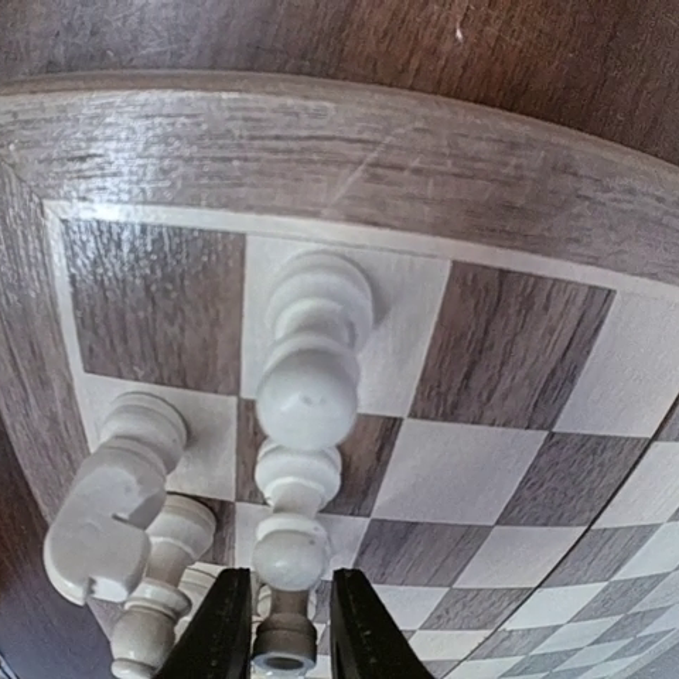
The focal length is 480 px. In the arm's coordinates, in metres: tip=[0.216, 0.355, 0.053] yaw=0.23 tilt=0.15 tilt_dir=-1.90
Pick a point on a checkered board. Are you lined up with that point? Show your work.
Checkered board: pixel (528, 508)
Spot straight below the gripper: (295, 535)
Error right in the image ≈ 0.053 m
Error up in the image ≈ 0.011 m
Image right, in the arm's axes = (cos(yaw), sin(yaw)) = (cos(0.23), sin(0.23)) = (0.974, 0.228)
Image up, in the arm's axes = (-sin(yaw), cos(yaw)) = (-0.228, 0.974)
Move = error right · image right + error up · image up = 0.053 · (0.974, 0.228) + 0.011 · (-0.228, 0.974) = (0.049, 0.023) m
Target = tip + move = (0.216, 0.355) + (0.049, 0.023) = (0.265, 0.378) m
Length of the move = √(0.049² + 0.023²) = 0.054 m
Lined up (within 0.02 m)? 0.054 ≥ 0.02, so no
